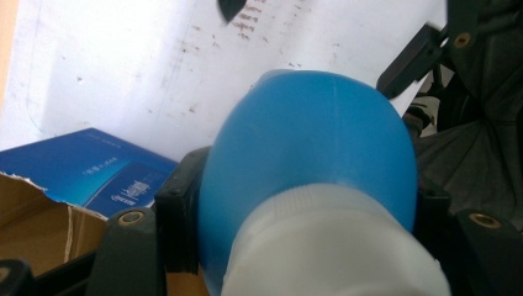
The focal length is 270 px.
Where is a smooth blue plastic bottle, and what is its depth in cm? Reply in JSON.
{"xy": [315, 131], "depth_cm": 7.1}
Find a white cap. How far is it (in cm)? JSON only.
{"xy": [322, 244], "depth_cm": 4.8}
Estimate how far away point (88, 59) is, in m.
0.349
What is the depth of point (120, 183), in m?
0.279
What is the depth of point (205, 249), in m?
0.079
